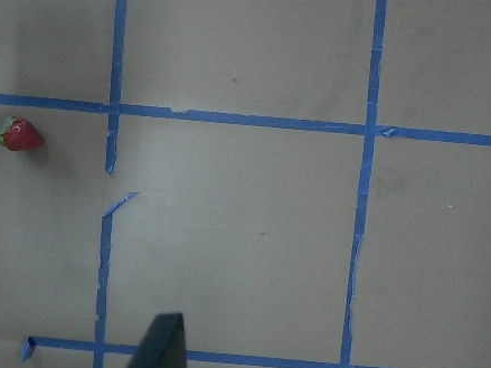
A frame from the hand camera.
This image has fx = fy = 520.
tool-frame move to the strawberry (inches; use signs: + is right and down and forward) ... [-10.6, -1.1, +12.1]
